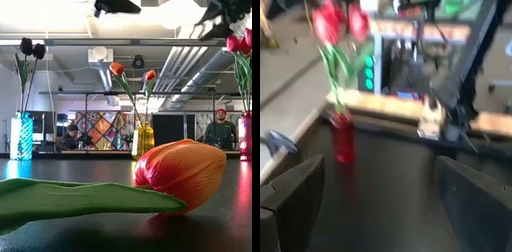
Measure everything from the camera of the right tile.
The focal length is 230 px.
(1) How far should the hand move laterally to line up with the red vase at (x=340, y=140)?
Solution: 6 cm left, approximately.
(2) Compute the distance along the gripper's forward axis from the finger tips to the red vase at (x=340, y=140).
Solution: About 37 cm along the axis.
